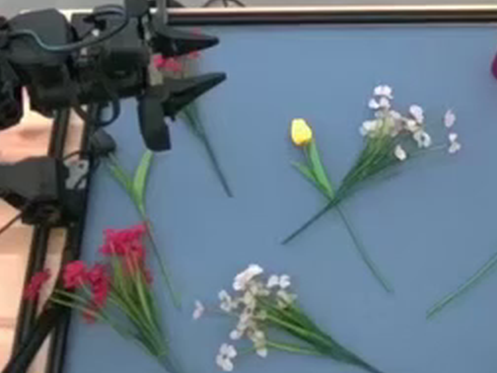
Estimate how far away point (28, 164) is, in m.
0.896
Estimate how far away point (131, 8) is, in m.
0.723
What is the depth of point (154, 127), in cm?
65.5
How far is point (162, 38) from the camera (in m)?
0.726
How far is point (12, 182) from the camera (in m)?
0.884
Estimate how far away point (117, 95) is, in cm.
69.8
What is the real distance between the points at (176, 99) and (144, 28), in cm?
9.8
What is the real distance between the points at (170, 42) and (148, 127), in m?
0.126
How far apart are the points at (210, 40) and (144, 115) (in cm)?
13.0
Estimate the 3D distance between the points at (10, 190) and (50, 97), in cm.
27.9
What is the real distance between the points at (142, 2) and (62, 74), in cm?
13.2
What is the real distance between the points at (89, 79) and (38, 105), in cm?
6.6
